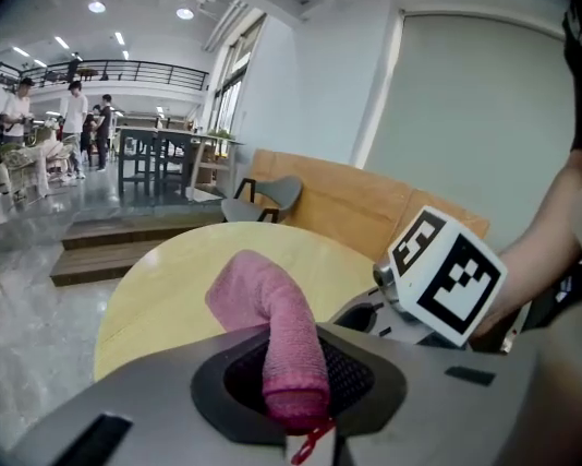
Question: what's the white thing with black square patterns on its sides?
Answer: it's a cube with printed fiducial markers on it.

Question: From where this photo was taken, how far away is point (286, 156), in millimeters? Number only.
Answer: 1383

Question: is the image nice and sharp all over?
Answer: no, it's a bit soft, and the stuff right at the bottom close to the camera looks blurry.

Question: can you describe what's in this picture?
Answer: a gripper is holding a pink cloth near a round yellow table in a big indoor space, with a marker cube and someone's arm on the right and a few people standing in the background.

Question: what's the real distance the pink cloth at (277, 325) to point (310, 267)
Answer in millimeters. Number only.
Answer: 280

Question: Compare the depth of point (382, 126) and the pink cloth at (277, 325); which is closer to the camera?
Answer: pink cloth at (277, 325)

